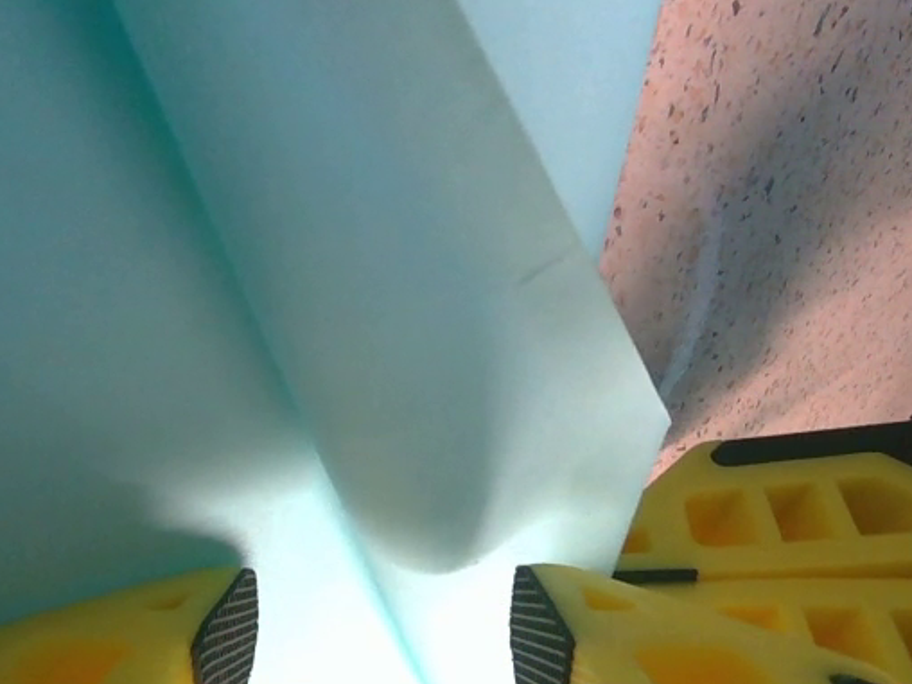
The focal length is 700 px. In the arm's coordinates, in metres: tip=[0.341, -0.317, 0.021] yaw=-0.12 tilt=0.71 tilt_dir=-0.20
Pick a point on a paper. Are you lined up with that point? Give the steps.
Paper: pixel (65, 383)
Going straight down, the gripper lands at: (328, 544)
Offset right in the image ≈ -0.028 m
Offset up in the image ≈ 0.040 m
Image right, in the arm's axes = (cos(yaw), sin(yaw)) = (cos(-0.12), sin(-0.12)) = (0.993, -0.120)
Image up, in the arm's axes = (-sin(yaw), cos(yaw)) = (0.120, 0.993)
Move = offset right × image right + offset up × image up = -0.028 × (0.993, -0.120) + 0.040 × (0.120, 0.993) = (-0.023, 0.043) m
New position = tip + move = (0.341, -0.317) + (-0.023, 0.043) = (0.318, -0.274) m
Distance to move = √((-0.023)² + 0.043²) = 0.049 m
Lined up (within 0.02 m)? 0.049 ≥ 0.02, so no
